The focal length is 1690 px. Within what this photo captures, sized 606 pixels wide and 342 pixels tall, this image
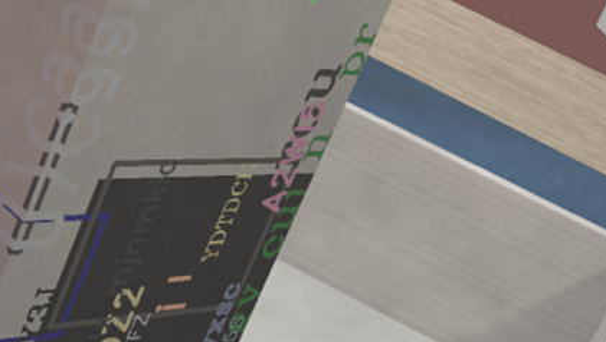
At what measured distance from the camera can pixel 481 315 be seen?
2.240 feet

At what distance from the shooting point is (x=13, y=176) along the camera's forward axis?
0.877 feet

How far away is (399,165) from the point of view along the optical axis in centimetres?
67.8

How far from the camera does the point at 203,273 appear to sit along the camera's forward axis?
1.012ft

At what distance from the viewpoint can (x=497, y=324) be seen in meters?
0.68

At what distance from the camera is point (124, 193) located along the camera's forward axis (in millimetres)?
280

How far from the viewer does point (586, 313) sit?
2.200 feet

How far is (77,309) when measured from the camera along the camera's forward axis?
11.33 inches
